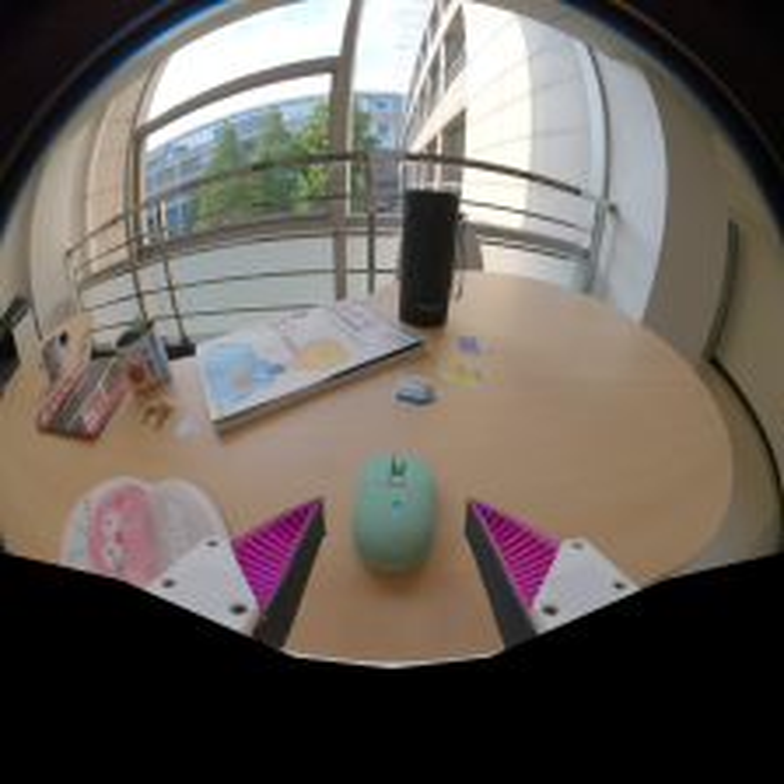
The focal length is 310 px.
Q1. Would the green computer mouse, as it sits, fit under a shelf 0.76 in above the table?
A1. No

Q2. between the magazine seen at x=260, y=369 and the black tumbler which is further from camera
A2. The black tumbler

